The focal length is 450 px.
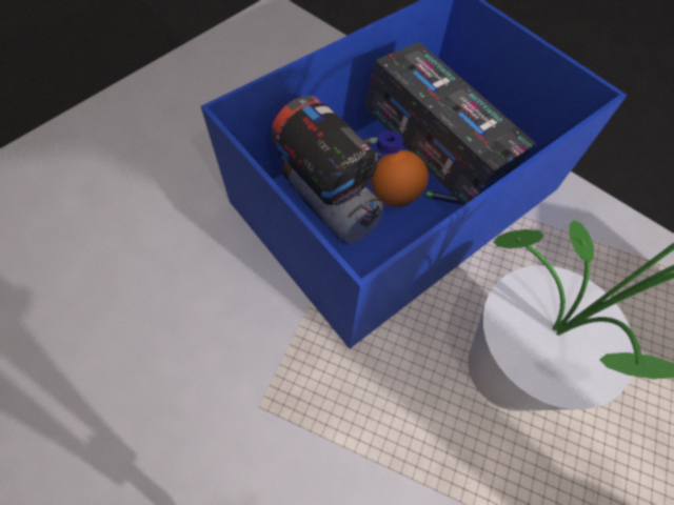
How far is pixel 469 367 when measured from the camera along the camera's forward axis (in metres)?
0.511

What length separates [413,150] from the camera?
559 millimetres

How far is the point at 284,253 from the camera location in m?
0.521

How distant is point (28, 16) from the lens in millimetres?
1822

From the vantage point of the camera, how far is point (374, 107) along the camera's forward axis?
577 millimetres

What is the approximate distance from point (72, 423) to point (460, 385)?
41.7cm

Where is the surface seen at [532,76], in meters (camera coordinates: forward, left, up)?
(0.573, -0.246, 0.222)

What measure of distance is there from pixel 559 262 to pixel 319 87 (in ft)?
1.242

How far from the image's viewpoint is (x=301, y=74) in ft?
1.720

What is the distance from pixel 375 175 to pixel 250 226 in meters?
0.179

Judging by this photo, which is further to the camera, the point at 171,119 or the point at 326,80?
the point at 171,119

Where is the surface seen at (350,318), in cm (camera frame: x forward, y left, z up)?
(45.0, -1.3, -6.5)

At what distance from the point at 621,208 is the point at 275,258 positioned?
1.585 ft

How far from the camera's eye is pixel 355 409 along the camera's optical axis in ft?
1.608

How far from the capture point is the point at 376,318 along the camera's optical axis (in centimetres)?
49.6

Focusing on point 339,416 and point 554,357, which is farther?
point 339,416

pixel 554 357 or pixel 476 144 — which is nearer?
pixel 554 357
